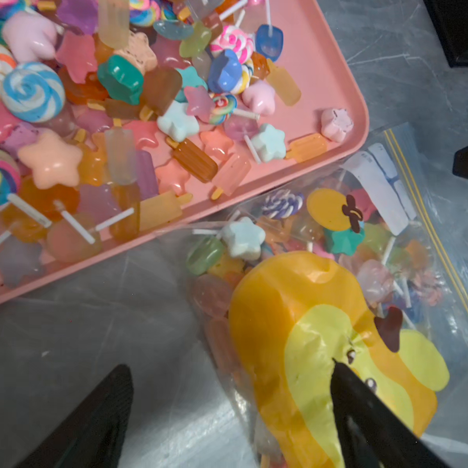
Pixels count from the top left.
Q1. depth from camera for the ziploc bag at (328, 265)
(Unit: mm)
A1. 136 mm

Q2. Which horizontal and vertical shift centers the end effector on the ziploc bag at (328, 265) in mm?
A2. 49 mm to the right; 11 mm up

